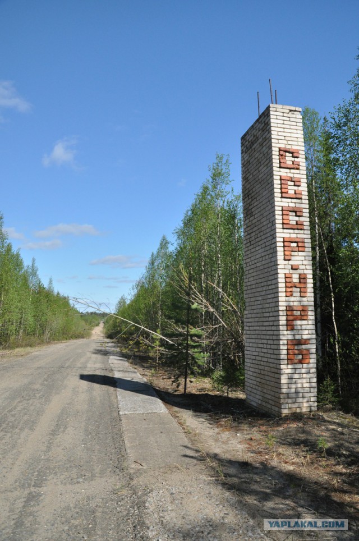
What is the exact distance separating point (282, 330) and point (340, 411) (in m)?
1.73

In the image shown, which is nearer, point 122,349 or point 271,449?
point 271,449

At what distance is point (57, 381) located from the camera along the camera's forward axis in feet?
32.4

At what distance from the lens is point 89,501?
3152 millimetres

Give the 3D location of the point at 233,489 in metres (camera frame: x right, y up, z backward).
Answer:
(0.55, -2.22, -3.30)

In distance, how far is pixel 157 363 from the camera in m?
16.0

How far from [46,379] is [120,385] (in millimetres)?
2547

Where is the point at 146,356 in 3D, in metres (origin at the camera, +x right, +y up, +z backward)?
(-2.28, -5.98, -22.56)

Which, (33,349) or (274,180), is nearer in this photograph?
(274,180)

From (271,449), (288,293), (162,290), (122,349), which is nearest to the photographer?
(271,449)

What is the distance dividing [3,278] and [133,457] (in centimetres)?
2513

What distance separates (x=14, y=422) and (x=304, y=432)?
15.9 feet

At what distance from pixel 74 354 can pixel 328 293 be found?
51.5ft

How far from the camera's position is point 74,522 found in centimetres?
280

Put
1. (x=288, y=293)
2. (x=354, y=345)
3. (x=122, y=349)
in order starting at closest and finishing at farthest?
(x=288, y=293) → (x=354, y=345) → (x=122, y=349)

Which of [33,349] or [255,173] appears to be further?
[33,349]

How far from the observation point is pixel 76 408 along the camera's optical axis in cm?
683

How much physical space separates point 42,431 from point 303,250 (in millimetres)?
5296

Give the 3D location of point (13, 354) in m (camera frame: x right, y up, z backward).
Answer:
(-10.68, -5.40, -20.95)

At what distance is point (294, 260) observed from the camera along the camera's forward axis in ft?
18.1

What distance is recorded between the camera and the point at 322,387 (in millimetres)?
5691

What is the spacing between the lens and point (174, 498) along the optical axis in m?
3.15

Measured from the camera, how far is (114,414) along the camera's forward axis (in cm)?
634
